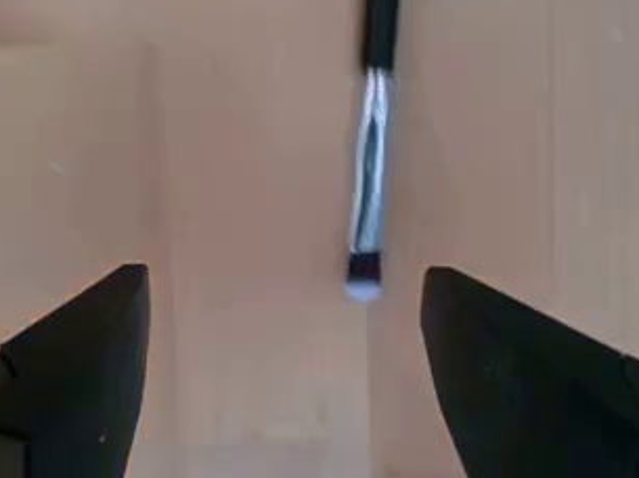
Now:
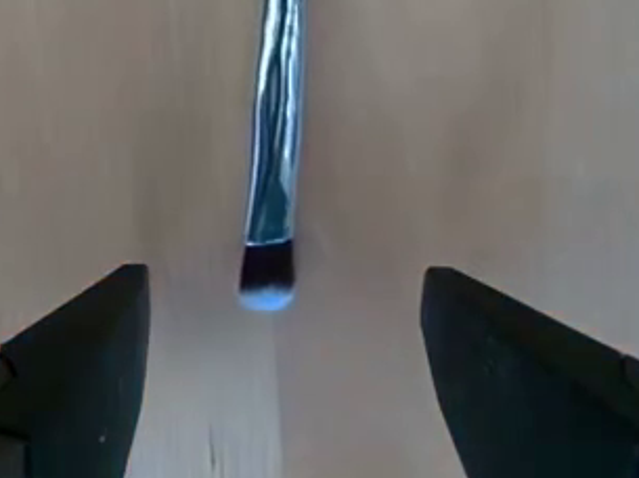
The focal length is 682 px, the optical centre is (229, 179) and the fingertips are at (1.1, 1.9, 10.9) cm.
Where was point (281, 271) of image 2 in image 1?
[373, 272]
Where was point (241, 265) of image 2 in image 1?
[348, 266]
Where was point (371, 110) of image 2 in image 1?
[436, 159]
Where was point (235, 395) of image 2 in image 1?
[339, 364]
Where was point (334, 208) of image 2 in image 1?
[411, 228]
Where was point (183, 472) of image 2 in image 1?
[295, 423]
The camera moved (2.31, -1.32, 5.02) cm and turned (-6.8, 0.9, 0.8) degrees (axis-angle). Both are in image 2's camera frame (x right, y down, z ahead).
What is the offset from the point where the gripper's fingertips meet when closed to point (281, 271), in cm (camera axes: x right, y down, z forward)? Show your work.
In image 1: (373, 272)
Lens distortion: small
Without the rotation = (373, 272) rotated by (6.8, -0.9, -0.8) degrees = (361, 188)
Shift in y = 188 - 271 = -83 px
Pixels from centre = 188 - 179 = 9 px
Depth = (focal length * move down - pixels from centre * move ahead) / shift = (682 * (-1.32) - 9 * 5.02) / (-83) = (-900.24 - 45.18) / (-83) = -945.42 / (-83) = 11.4 cm
Right of the camera = (x - centre x) * depth / focal length = (281 - 229) * 11.4 / 682 = 0.9 cm
Down from the camera = (y - centre y) * depth / focal length = (271 - 179) * 11.4 / 682 = 1.5 cm
Offset = (right, down, depth) - fingertips = (0.9, 1.5, 11.4) - (1.1, 1.9, 10.9) = (-0.2, -0.4, 0.5) cm
Between the fingers? maybe
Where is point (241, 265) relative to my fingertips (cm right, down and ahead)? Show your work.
In image 1: (348, 266)
Lens distortion: small
Without the rotation = (348, 266) rotated by (6.8, -0.9, -0.8) degrees = (337, 183)
Shift in x = 337 - 241 = 96 px
Pixels from centre = 337 - 229 = 108 px
Depth = (focal length * move right - pixels from centre * move ahead) / shift = (682 * 2.31 - 108 * 5.02) / 96 = (1575.42 - 542.16) / 96 = 1033.26 / 96 = 10.8 cm
Right of the camera = (x - centre x) * depth / focal length = (241 - 229) * 10.8 / 682 = 0.2 cm
Down from the camera = (y - centre y) * depth / focal length = (265 - 179) * 10.8 / 682 = 1.4 cm
Offset = (right, down, depth) - fingertips = (0.2, 1.4, 10.8) - (1.1, 1.9, 10.9) = (-0.9, -0.5, -0.1) cm
Between the fingers? yes
